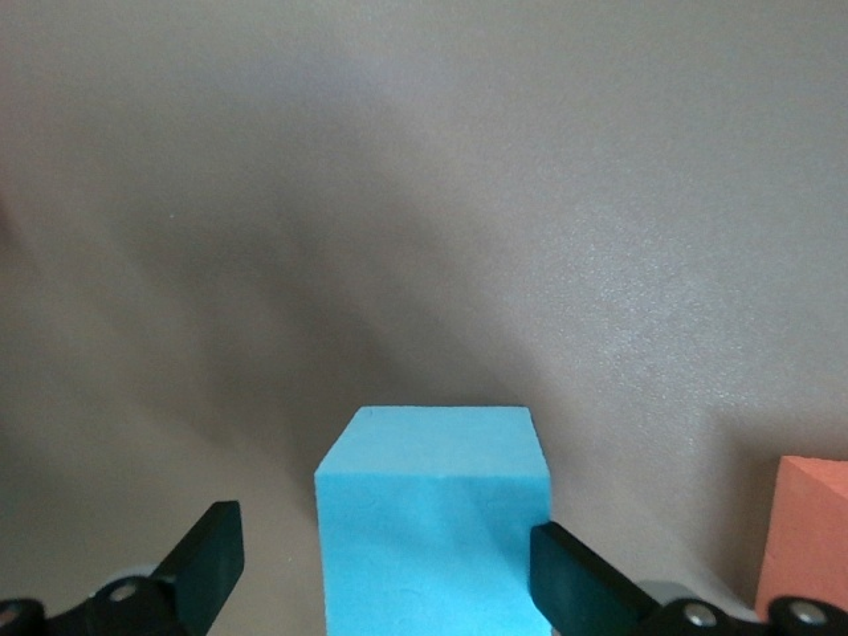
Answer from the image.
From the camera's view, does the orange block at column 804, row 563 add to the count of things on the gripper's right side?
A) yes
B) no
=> A
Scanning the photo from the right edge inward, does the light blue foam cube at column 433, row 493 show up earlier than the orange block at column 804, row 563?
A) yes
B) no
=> B
